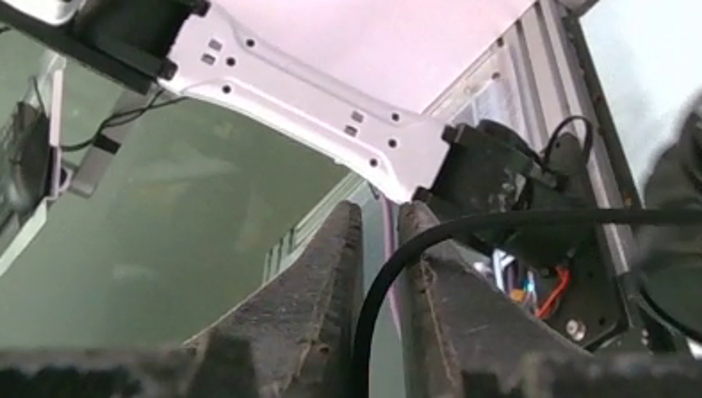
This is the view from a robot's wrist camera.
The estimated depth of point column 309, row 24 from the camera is 83.7 cm.
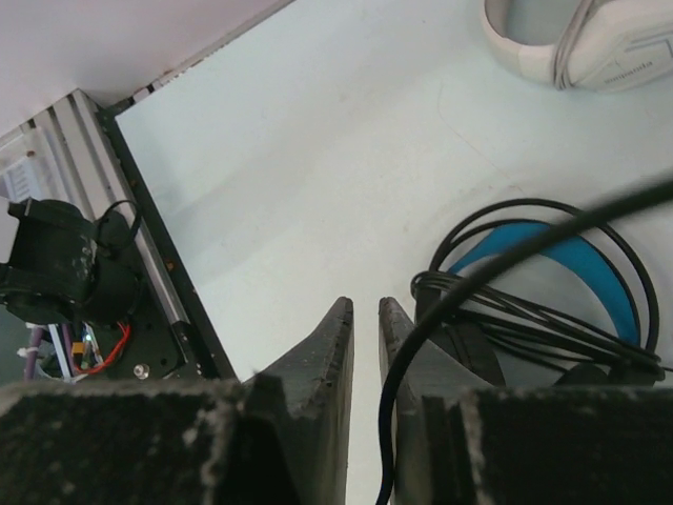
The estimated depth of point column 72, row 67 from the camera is 58.6 cm.
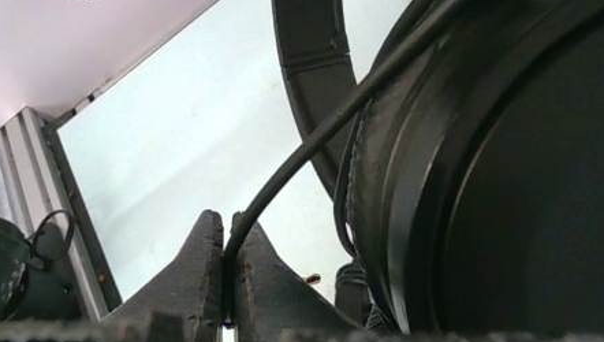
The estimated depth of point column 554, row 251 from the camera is 10.4 cm.
